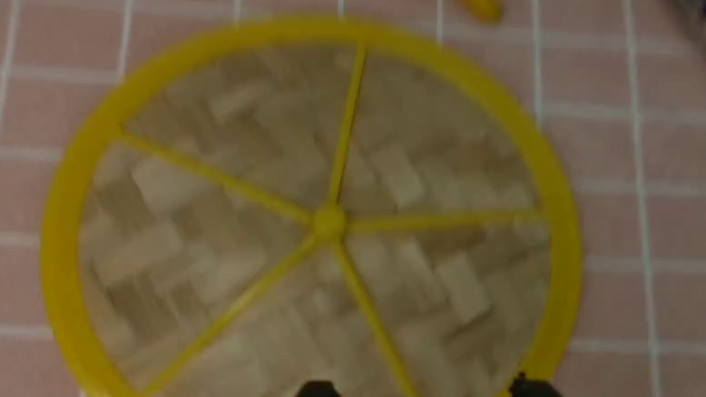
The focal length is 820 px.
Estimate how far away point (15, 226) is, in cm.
31.9
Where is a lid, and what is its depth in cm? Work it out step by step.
Pixel: (234, 263)
Endpoints: (43, 223), (580, 288)
Size in pixels = sqrt((580 - 43)^2 + (288 - 223)^2) = 541 px
Actual size ≈ 20.9 cm
Distance from the camera = focal length * actual size / size in pixels = 820 * 20.9 / 541 = 31.7 cm
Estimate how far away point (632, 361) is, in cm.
34.6
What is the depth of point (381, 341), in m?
0.305
